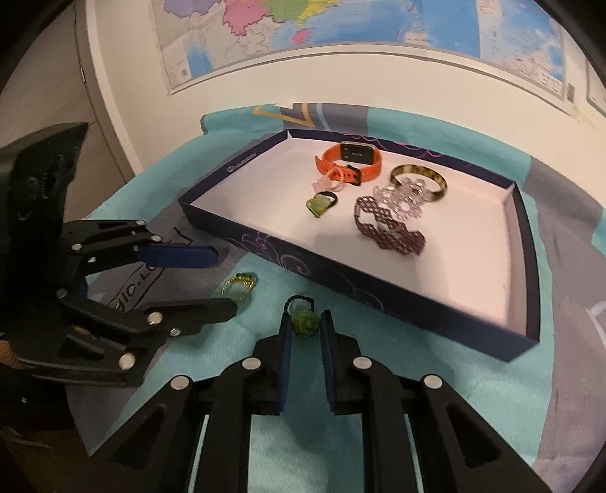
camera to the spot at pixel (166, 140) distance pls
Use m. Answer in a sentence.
The spot at pixel (166, 140) sits about 0.691 m away.
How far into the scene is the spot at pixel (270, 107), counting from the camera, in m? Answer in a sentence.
The spot at pixel (270, 107) sits about 0.371 m away.
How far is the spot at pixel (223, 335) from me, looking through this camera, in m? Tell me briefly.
Maybe 0.137 m.
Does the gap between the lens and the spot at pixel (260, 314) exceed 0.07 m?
Yep
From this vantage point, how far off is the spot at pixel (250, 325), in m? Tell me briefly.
Somewhere near 0.140 m.
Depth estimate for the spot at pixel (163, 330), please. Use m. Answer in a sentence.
That's 0.093 m.
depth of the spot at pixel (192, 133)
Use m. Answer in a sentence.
That's 0.581 m.
